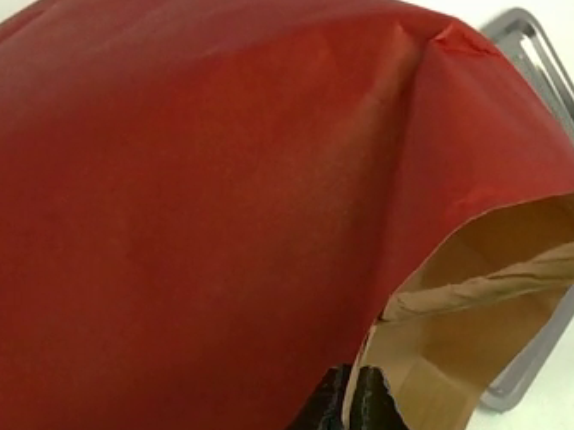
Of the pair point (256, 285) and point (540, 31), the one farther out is point (540, 31).
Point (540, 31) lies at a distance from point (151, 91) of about 58.0cm.
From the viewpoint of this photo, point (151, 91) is 17.7cm away.
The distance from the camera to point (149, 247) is 17.1cm.
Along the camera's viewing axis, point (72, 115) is 18.3cm out.
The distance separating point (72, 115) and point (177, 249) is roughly 4.6cm.
